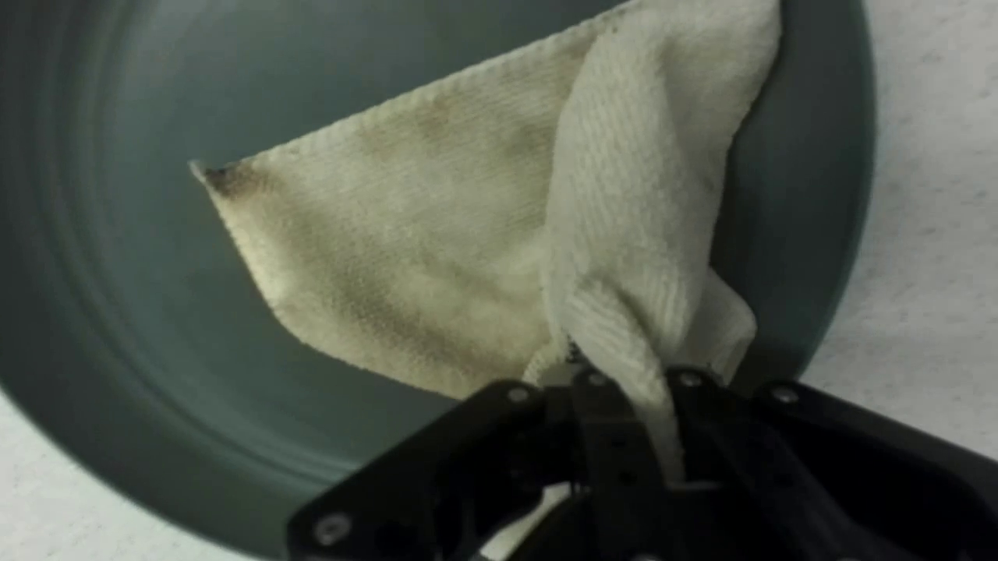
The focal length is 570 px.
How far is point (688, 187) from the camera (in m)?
0.154
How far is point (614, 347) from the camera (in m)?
0.136
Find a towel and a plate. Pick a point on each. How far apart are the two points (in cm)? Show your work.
Towel: at (420, 234), depth ≈ 19.0 cm
Plate: at (148, 258), depth ≈ 19.1 cm
Gap in the image plane ≈ 9.1 cm
Depth gap = 19.1 - 19.0 = 0.1 cm
Distance = √(gap in the image plane² + depth gap²) = √(9.1² + 0.1²) = 9.1 cm
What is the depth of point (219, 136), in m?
0.174
